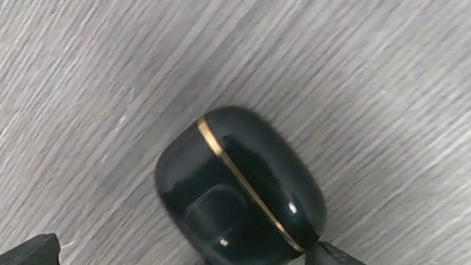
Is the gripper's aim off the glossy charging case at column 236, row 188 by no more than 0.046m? Yes.
